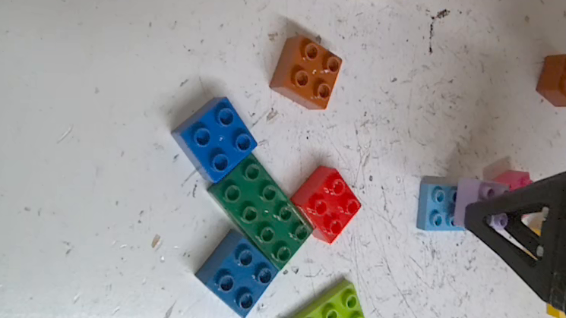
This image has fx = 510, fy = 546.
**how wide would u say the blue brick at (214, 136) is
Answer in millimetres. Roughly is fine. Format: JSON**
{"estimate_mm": 34}

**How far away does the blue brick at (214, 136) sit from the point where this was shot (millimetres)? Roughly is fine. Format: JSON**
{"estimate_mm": 267}

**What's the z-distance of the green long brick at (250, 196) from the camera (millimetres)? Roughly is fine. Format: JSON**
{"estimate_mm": 289}

